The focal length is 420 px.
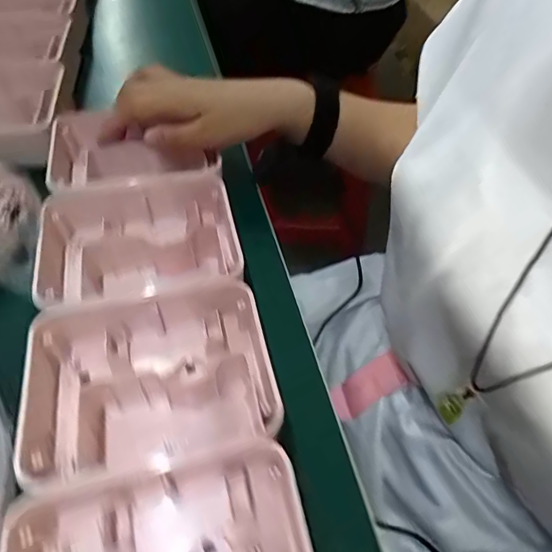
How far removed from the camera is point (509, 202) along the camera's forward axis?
0.215 metres

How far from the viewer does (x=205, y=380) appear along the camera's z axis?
249 mm

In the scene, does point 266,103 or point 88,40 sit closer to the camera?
point 266,103

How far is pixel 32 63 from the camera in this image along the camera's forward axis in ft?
1.255

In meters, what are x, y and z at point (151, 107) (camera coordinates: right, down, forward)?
(-0.091, -0.124, 0.311)

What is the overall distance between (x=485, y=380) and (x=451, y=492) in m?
0.122

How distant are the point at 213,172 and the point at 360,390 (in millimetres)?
220

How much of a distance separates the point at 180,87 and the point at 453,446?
0.340 metres

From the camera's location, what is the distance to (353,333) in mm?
397

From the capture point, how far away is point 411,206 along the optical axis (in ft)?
0.987

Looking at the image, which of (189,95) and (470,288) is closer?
(470,288)

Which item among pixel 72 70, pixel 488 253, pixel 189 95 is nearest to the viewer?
pixel 488 253

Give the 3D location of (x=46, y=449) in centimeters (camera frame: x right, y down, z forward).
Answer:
(-12.3, 9.3, 22.7)

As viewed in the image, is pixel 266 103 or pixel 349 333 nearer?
pixel 266 103

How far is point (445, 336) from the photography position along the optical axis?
0.264 metres

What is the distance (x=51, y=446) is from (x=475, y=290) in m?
0.246

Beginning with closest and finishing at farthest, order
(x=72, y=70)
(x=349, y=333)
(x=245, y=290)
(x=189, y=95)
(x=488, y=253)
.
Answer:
(x=488, y=253)
(x=245, y=290)
(x=189, y=95)
(x=349, y=333)
(x=72, y=70)

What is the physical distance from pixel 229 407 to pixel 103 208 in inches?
6.94

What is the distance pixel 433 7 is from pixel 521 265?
220.4cm

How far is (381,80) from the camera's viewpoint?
183.3 cm

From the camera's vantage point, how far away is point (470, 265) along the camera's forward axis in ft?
0.764

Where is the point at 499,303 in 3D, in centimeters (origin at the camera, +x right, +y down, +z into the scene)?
(11.8, 1.5, 22.4)

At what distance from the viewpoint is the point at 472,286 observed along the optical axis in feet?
0.773
